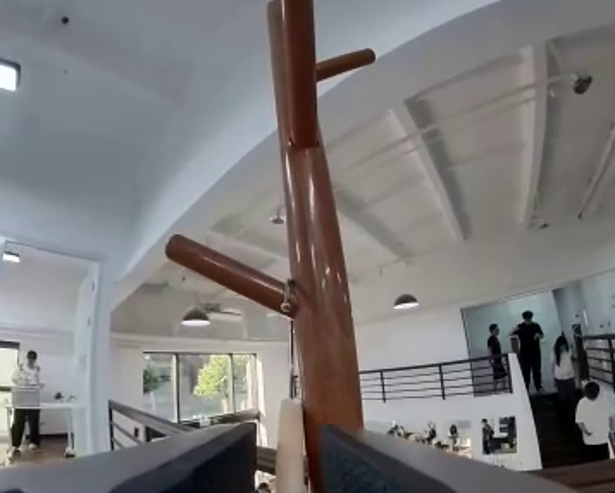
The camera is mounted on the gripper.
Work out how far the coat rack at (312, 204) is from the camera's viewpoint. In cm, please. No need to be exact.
16 cm.
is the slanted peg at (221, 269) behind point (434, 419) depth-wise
No.
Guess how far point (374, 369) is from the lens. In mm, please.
5829 mm.
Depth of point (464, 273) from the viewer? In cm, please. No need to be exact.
512 cm.
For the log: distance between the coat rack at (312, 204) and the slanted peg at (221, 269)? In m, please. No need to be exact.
0.07 m.
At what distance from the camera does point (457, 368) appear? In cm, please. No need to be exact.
477 cm.
